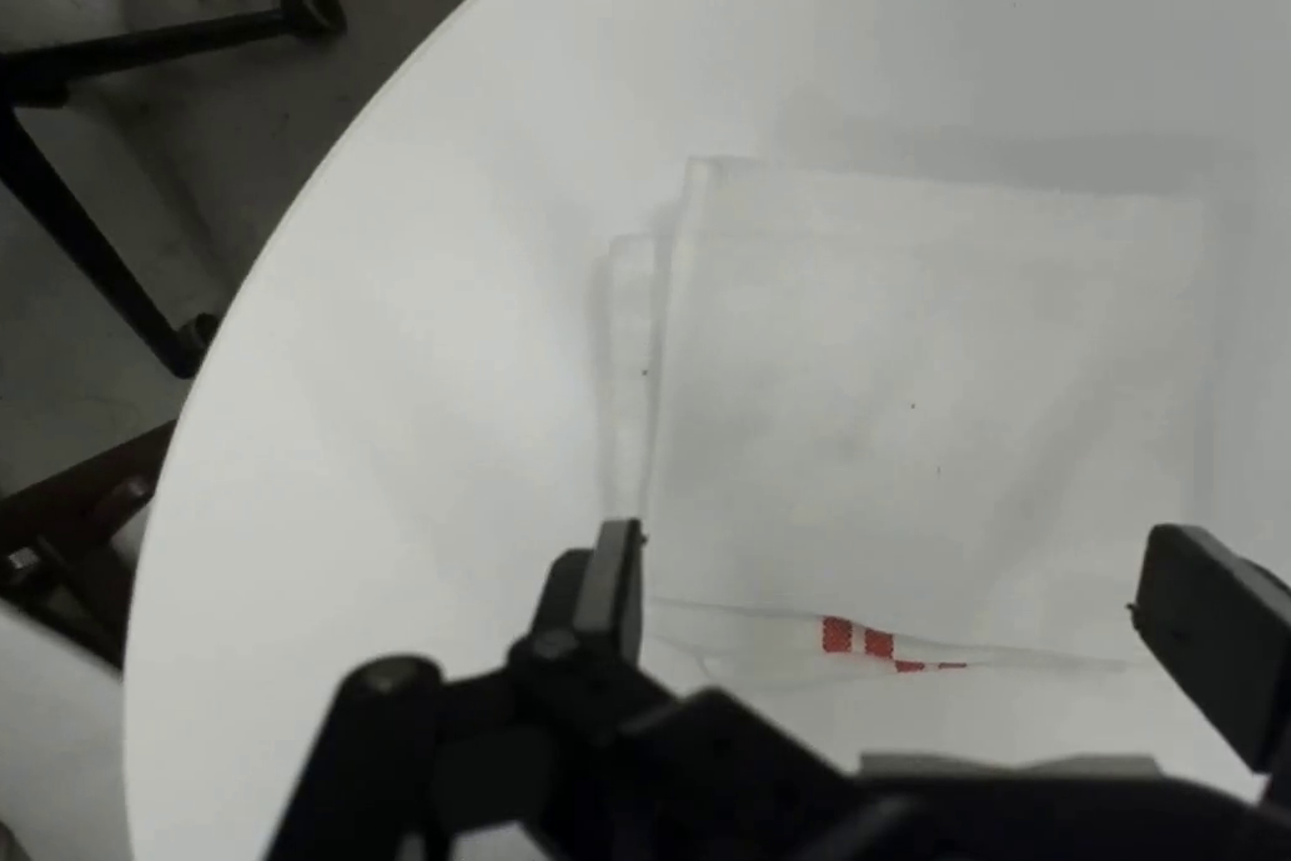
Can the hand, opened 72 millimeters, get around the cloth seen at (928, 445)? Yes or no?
No
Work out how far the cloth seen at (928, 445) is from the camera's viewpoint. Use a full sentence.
The estimated depth of the cloth seen at (928, 445) from the camera is 30 centimeters.
